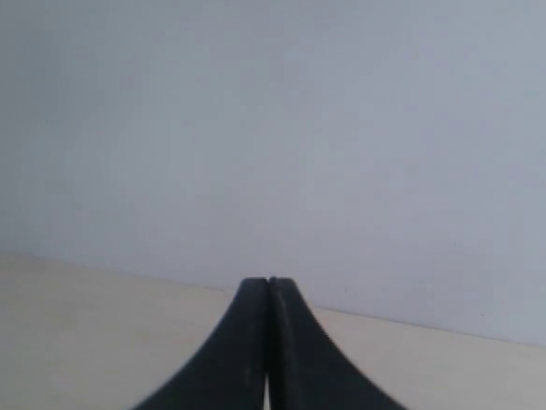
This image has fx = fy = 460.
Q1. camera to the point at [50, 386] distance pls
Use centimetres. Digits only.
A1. 54.3

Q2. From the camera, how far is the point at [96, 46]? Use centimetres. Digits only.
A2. 59.4

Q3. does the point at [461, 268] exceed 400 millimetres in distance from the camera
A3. Yes.

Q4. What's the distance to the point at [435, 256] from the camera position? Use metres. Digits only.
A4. 0.743

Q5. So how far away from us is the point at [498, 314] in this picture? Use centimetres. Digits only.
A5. 79.4

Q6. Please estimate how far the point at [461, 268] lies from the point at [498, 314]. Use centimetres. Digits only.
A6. 12.0

